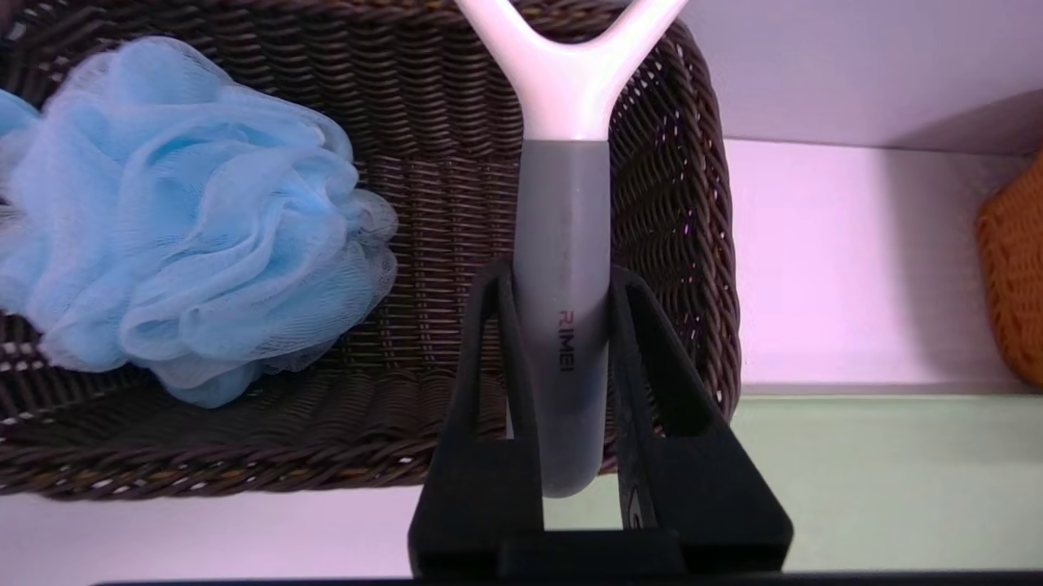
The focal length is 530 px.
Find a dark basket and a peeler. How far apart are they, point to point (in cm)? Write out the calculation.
Dark basket: pixel (381, 62), depth ≈ 24.5 cm
Peeler: pixel (566, 78), depth ≈ 9.8 cm
Gap in the image plane ≈ 10.1 cm
Depth gap = 24.5 - 9.8 = 14.7 cm
Straight-line distance = sqrt(gap in the image plane^2 + depth gap^2) = sqrt(10.1^2 + 14.7^2) = 17.8 cm
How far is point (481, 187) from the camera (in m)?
0.310
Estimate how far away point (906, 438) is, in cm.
31.1
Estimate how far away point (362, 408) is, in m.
0.229
